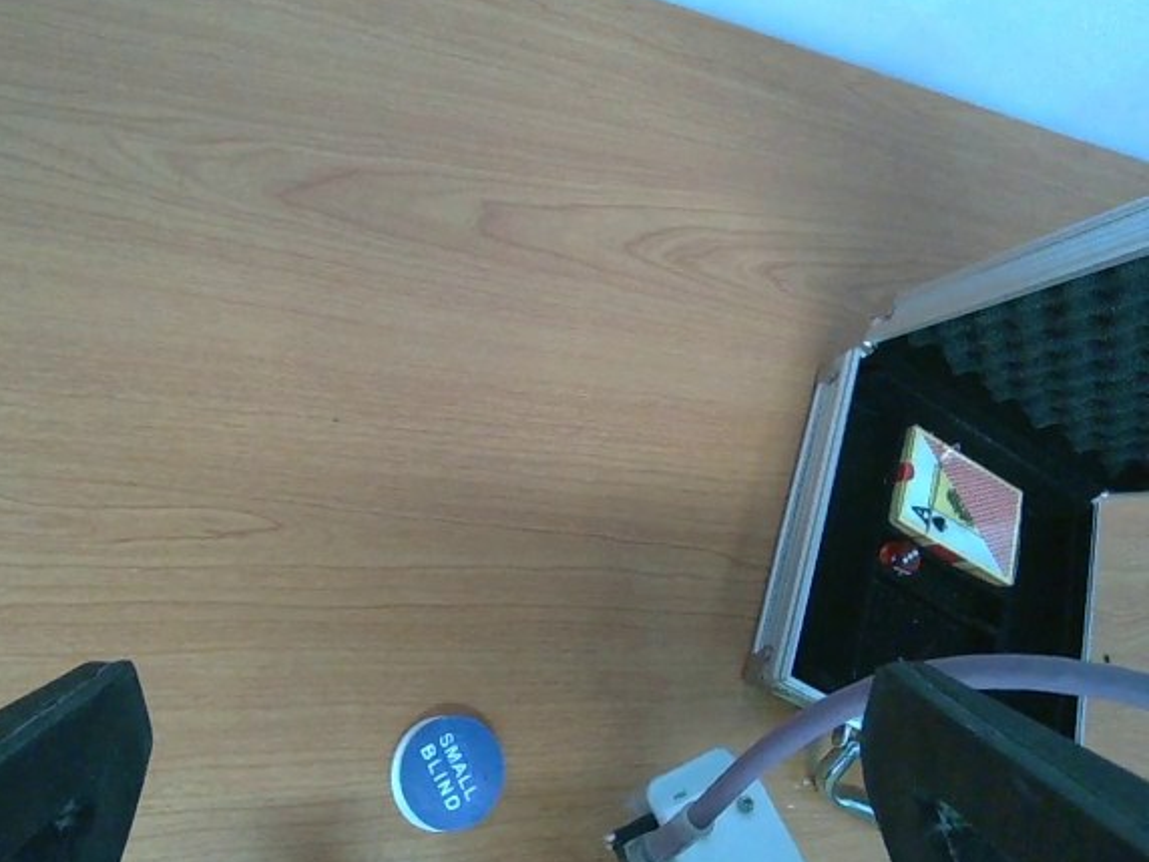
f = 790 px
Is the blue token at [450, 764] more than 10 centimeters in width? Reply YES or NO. NO
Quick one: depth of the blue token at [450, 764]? ~13.3 inches
